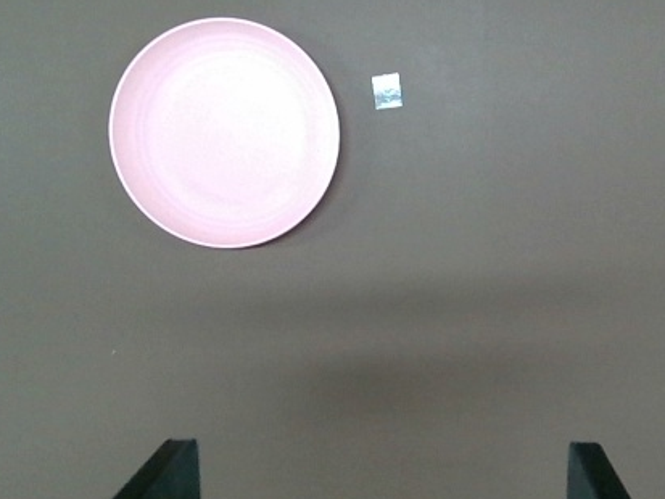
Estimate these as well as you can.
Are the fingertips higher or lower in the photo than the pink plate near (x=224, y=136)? lower
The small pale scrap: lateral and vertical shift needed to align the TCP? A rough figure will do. left by 3 cm, up by 15 cm
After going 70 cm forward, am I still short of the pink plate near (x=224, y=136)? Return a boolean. false
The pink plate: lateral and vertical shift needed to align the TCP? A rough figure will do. left by 17 cm, up by 10 cm
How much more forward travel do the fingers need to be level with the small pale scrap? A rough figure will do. 41 cm
